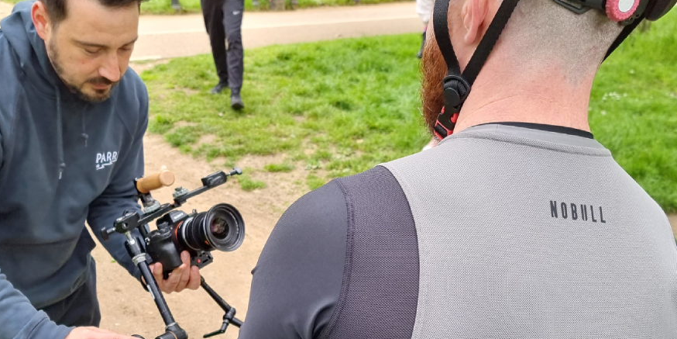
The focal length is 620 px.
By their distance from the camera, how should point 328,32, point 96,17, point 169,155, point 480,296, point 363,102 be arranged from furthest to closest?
point 328,32 → point 363,102 → point 169,155 → point 96,17 → point 480,296

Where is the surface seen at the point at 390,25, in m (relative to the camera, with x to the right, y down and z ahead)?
(1.05, -2.93, 12.75)

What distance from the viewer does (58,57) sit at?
212cm

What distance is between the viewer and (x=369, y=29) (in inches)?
485

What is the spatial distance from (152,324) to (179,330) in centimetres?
182

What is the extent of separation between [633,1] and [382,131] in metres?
5.53

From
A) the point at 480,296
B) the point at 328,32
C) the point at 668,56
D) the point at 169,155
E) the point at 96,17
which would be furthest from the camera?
the point at 328,32

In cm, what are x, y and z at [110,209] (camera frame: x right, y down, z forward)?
(-95, 16, 255)

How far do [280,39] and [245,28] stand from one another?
3.04 ft

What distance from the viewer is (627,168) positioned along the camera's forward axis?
566 cm

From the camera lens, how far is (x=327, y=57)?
9.17 metres

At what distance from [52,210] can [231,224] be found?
654 mm

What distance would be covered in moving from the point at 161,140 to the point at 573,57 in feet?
18.2

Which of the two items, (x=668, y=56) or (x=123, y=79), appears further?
(x=668, y=56)

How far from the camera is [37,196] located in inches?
84.1

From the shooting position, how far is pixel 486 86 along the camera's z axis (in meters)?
1.23

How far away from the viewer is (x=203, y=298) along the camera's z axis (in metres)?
4.11

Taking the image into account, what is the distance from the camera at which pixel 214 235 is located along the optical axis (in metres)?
2.28

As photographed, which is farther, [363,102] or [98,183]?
[363,102]

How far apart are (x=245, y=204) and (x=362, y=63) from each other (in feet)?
14.2

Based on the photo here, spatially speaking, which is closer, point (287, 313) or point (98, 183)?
point (287, 313)

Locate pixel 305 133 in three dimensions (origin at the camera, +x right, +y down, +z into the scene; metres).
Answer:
(-0.35, -0.38, 6.56)

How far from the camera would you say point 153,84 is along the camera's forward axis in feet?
25.5
